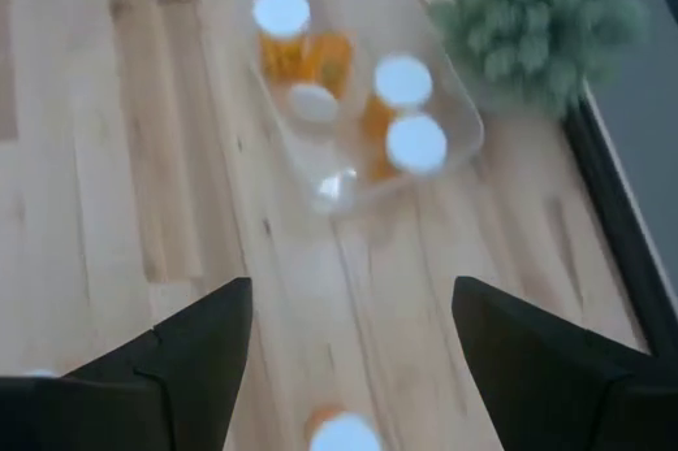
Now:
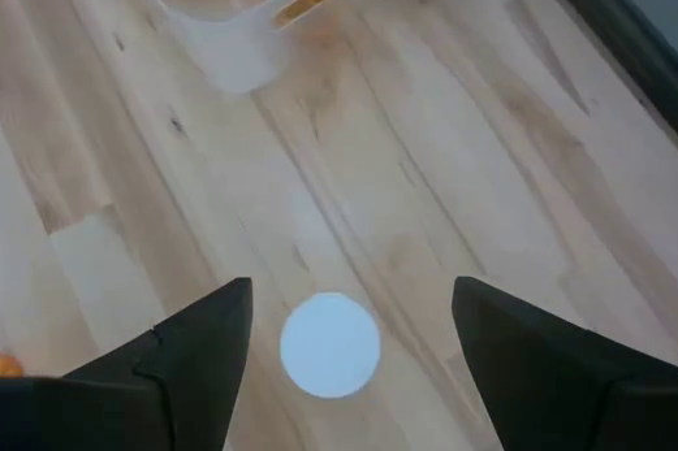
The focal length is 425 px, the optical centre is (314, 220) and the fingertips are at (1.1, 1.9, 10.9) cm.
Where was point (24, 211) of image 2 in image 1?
[134, 262]
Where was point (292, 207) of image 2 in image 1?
[335, 318]
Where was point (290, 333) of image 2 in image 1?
[318, 445]
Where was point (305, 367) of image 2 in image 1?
out of view
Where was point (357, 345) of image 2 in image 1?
out of view
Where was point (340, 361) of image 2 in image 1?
out of view
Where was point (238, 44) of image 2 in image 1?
[330, 171]
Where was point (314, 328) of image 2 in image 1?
[336, 442]
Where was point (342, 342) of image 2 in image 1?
out of view
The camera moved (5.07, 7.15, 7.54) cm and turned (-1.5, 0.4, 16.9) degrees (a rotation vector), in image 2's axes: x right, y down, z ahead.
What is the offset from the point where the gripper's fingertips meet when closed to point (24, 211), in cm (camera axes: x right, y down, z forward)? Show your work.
Same point in image 1: (134, 262)
Lens distortion: small
Corrected for the turn = (134, 262) rotated by (1.5, -0.4, -16.9) degrees = (150, 302)
Disparity in x = 150 − 24 = 126 px
Pixels from centre = 150 − 314 = -164 px
Depth = (focal length × move right − pixels from centre × move ahead) / disparity = (425 × 5.07 − (-164) × 7.54) / 126 = (2154.75 − (-1236.56)) / 126 = 3391.31 / 126 = 26.9 cm
Right of the camera ≈ -18.6 cm
Down from the camera ≈ -0.6 cm
Offset = (right, down, depth) − fingertips = (-18.6, -0.6, 26.9) − (1.1, 1.9, 10.9) = (-19.7, -2.5, 16.0) cm
Would the fingertips close on that exact spot? no
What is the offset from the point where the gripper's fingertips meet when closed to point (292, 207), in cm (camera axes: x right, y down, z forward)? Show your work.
Same point in image 1: (335, 318)
Lens distortion: small
Corrected for the turn = (335, 318) rotated by (1.5, -0.4, -16.9) degrees = (358, 297)
Disparity in y = 297 − 207 = 90 px
Pixels from centre = 297 − 220 = 77 px
Depth = (focal length × move down − pixels from centre × move ahead) / disparity = (425 × 7.15 − 77 × 7.54) / 90 = (3038.75 − 580.58) / 90 = 2458.17 / 90 = 27.3 cm
Right of the camera = (x − centre x) × depth / focal length = (292 − 314) × 27.3 / 425 = -1.4 cm
Down from the camera = (y − centre y) × depth / focal length = (207 − 220) × 27.3 / 425 = -0.8 cm
Offset = (right, down, depth) − fingertips = (-1.4, -0.8, 27.3) − (1.1, 1.9, 10.9) = (-2.5, -2.7, 16.4) cm
Would the fingertips close on that exact spot? no
